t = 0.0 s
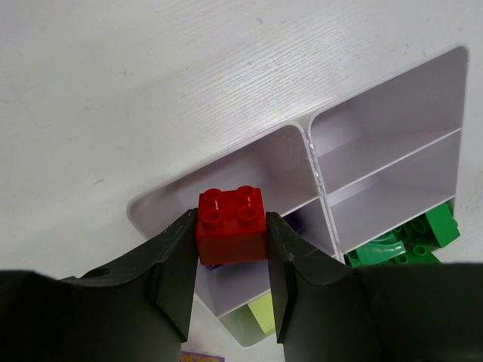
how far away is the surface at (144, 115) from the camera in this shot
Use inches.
10.3

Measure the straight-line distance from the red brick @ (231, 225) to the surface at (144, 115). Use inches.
6.8

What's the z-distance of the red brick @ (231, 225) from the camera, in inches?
5.1

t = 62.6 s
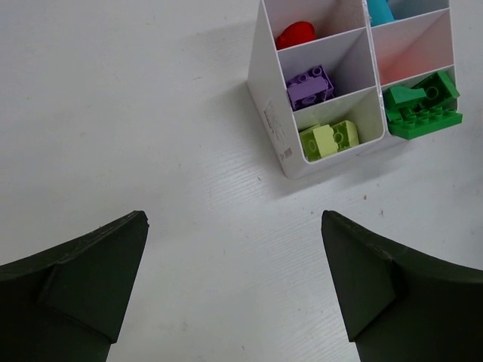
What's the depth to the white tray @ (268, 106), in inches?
12.7

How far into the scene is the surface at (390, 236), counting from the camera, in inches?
13.8

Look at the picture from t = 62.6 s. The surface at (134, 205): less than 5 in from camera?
No.

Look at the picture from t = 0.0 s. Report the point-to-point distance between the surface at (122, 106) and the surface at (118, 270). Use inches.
8.5

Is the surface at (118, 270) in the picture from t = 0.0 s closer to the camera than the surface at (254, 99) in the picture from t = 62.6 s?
Yes.

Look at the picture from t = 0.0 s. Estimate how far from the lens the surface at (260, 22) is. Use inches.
10.3

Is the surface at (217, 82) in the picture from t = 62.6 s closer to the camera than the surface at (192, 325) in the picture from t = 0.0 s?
No.

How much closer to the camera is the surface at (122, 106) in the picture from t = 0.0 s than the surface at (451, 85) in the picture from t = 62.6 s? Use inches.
1.8

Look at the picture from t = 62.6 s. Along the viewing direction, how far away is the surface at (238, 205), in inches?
13.3

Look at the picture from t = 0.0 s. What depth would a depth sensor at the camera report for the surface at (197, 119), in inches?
10.5

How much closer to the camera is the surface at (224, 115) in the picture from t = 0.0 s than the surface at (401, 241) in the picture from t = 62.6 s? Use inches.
3.2

